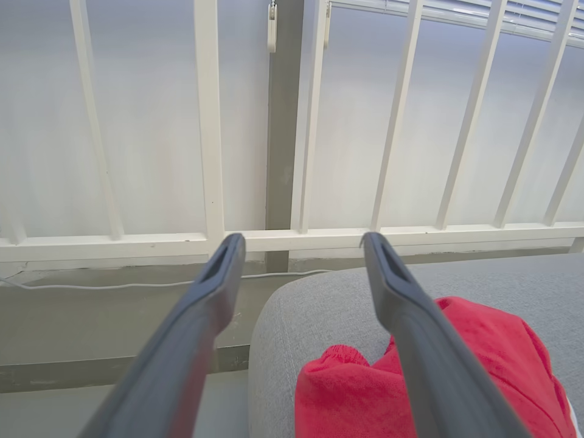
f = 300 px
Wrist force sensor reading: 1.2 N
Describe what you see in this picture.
Two dark gripper fingers reach toward a crumpled red cloth on a grey upholstered surface, with a white barred railing and pale panels behind it.
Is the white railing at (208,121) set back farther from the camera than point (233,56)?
no
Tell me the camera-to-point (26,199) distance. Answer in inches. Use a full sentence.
The camera sees point (26,199) at a depth of 30.7in.
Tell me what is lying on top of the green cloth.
The cloth is red, not green.
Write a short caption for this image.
Gripper above fabric beside a railing
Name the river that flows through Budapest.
The Danube
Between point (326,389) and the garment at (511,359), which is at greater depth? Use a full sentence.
For point (326,389) versus the garment at (511,359), the deeper object is point (326,389).
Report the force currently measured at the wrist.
The wrist force sensor reads 1.2 N.
